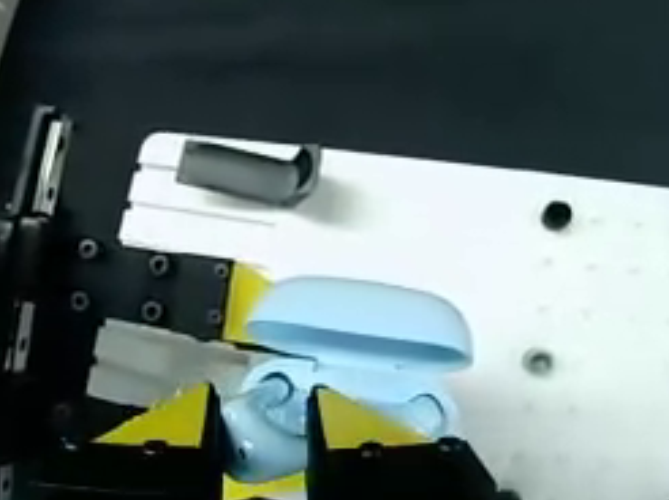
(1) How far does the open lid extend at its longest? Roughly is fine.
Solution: ~43 mm
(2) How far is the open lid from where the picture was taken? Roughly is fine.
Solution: ~109 mm
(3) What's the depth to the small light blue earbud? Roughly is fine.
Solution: ~100 mm
